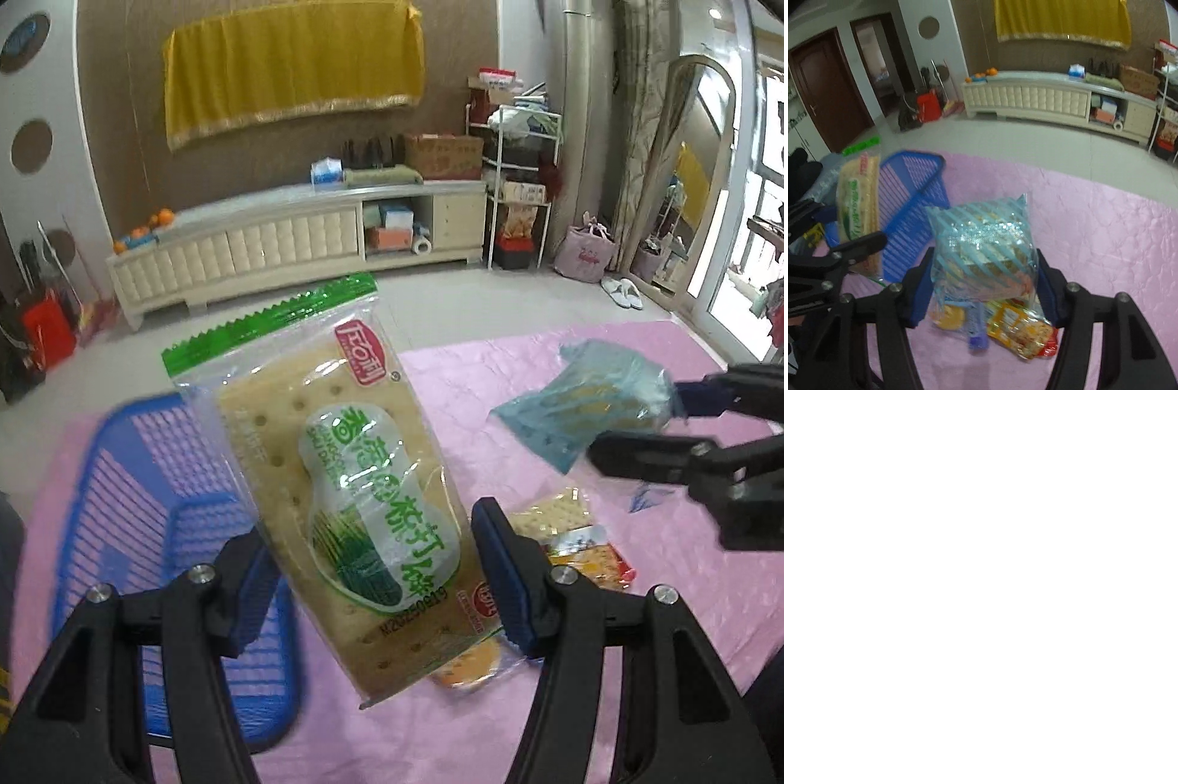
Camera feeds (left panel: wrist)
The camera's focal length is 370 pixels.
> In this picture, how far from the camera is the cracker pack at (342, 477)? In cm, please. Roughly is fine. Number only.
9
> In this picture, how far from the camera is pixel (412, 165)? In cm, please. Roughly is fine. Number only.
137
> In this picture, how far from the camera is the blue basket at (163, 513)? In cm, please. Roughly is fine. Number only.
30
